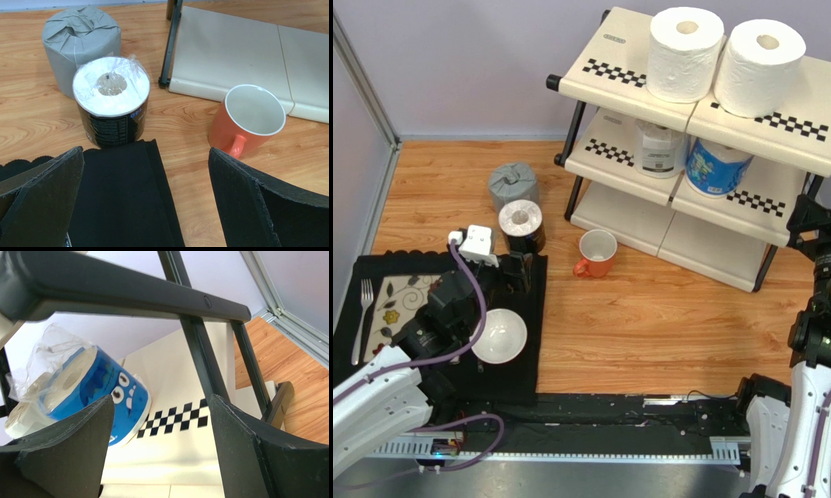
**Question:** How far away from the viewer does the grey-wrapped roll located at 79,41 sit in cm? Round it. Don't use digits.
**Answer:** Thirty-one centimetres

**Question:** How far in front of the end effector tip, along its axis, is the black-wrapped roll located at 112,110 in cm? Round it. Don't use digits.
**Answer:** Eleven centimetres

**Question:** Relative to my gripper, is the grey-wrapped roll located at 79,41 on the left or the right?
**Answer:** Left

**Question:** Which direction, left or right, aligns the end effector with the black-wrapped roll located at 112,110?
**Answer:** Left

